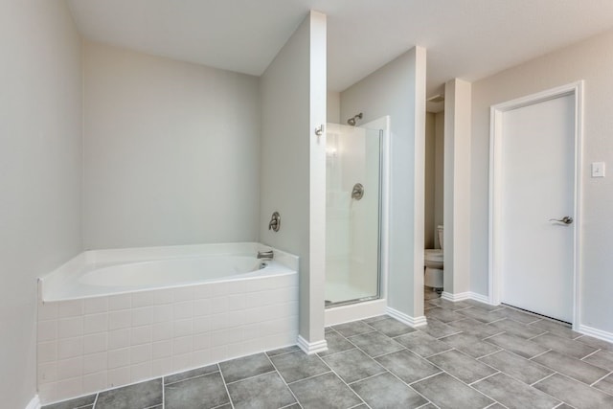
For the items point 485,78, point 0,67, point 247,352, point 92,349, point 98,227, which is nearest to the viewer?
point 0,67

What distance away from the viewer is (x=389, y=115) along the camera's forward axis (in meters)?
2.72

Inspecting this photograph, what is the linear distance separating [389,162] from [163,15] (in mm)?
2133

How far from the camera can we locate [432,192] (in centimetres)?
423

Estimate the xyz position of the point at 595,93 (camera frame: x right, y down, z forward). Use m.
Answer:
(2.24, -0.86, 2.25)

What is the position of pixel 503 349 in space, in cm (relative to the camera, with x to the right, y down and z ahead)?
(139, 102, 204)

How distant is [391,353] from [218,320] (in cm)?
117

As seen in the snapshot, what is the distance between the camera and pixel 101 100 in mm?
2426

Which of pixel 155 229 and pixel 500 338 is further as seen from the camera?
pixel 155 229

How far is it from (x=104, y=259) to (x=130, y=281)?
0.30 m

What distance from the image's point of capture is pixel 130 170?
8.32 feet

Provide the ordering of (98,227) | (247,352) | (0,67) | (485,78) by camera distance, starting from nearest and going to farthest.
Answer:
(0,67) < (247,352) < (98,227) < (485,78)

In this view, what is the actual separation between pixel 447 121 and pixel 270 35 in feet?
6.75

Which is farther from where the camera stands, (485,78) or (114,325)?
(485,78)

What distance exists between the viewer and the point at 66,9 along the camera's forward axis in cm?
193

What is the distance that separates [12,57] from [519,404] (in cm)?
289

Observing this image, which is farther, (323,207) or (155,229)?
(155,229)

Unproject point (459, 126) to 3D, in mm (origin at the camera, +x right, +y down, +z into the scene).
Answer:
(1627, -826, 3082)

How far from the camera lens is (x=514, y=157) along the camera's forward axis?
9.32 feet

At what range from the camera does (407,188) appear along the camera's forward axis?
2537 mm

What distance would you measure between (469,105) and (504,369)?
2.55m

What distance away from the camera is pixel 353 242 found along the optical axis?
2.91 meters

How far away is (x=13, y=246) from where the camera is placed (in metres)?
1.26
